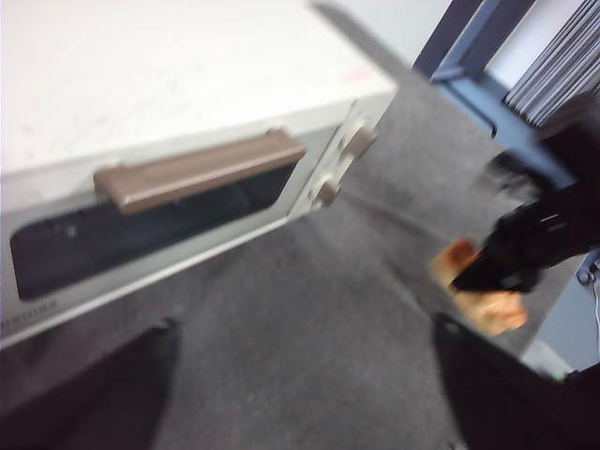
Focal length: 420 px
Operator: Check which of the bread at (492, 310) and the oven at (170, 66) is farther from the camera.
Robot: The bread.
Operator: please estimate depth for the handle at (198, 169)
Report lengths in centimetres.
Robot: Approximately 24.3 centimetres.
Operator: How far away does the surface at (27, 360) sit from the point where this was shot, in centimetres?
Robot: Approximately 31.7 centimetres.
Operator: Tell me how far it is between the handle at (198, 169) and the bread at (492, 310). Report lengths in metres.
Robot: Approximately 0.350 metres.
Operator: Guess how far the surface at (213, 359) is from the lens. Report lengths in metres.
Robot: Approximately 0.373 metres.
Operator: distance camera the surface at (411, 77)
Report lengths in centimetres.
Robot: Approximately 93.0 centimetres.
